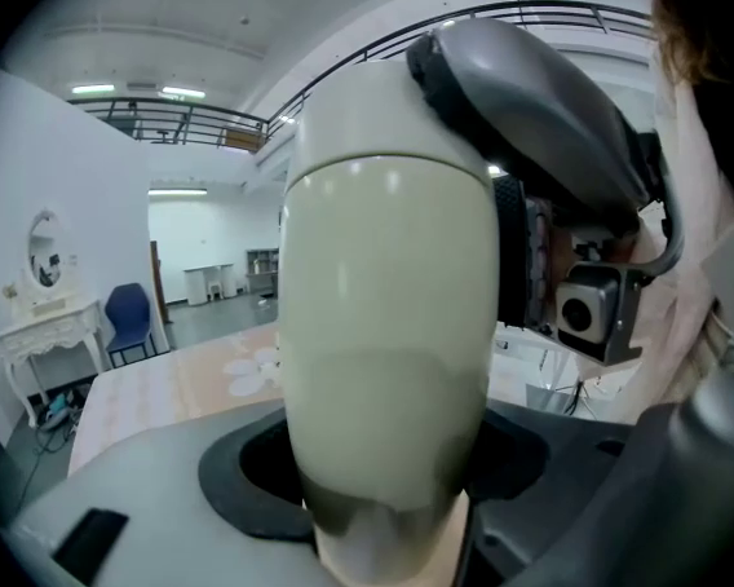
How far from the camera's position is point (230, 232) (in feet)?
12.72

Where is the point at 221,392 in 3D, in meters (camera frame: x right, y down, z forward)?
(-0.259, 0.173, 0.280)

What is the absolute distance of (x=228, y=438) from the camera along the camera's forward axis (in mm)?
112

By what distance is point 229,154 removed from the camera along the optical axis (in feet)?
8.71

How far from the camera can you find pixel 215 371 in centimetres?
33.6

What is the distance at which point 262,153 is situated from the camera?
2796mm

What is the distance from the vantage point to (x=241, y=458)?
10.7cm

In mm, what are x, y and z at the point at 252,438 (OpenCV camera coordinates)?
(-85, 105, 111)

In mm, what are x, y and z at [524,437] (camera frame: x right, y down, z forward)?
(119, 110, 101)

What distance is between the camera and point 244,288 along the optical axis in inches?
171.21

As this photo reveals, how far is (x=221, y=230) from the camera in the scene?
3700 millimetres

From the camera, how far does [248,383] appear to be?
31.3cm
